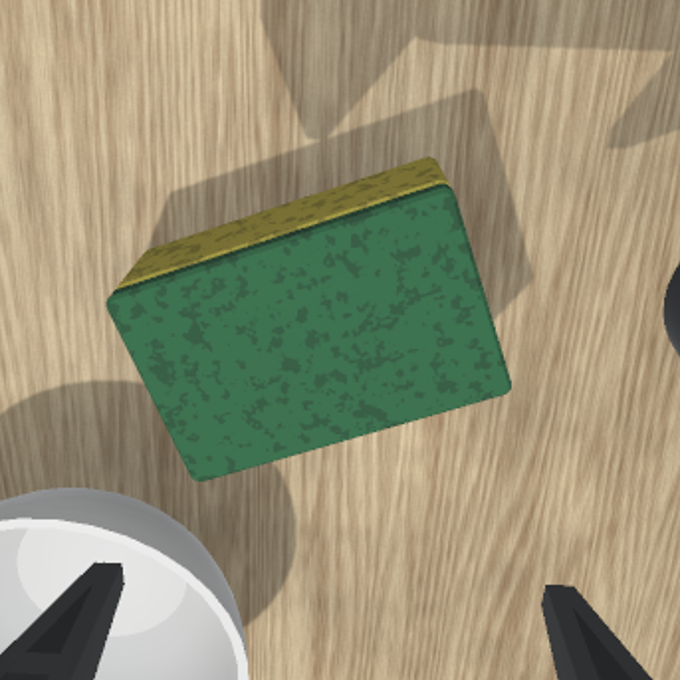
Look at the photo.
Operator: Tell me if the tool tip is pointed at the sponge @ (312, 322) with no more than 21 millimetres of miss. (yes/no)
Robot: Yes.
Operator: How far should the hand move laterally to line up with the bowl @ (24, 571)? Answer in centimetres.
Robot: Left by 10.8 centimetres.
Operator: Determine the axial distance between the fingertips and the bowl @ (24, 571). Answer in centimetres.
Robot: 9.0 centimetres.
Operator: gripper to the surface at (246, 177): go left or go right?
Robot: Left.
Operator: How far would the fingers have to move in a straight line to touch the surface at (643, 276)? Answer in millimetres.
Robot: 137 millimetres.
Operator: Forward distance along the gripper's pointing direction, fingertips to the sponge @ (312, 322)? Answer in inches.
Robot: 2.7 inches.
